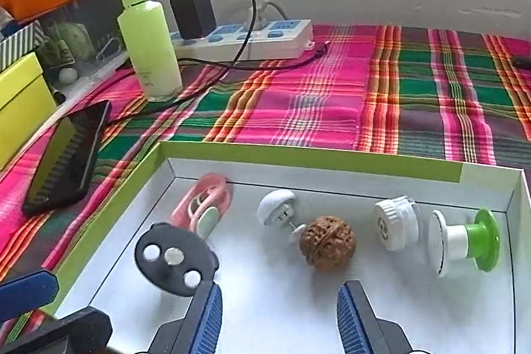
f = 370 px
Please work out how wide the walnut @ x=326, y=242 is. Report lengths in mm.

28 mm.

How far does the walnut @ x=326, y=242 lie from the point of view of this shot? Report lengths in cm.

18.1 cm.

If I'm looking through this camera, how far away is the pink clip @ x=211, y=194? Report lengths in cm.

22.9 cm.

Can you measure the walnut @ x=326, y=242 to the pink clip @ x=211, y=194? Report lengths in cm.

8.5 cm.

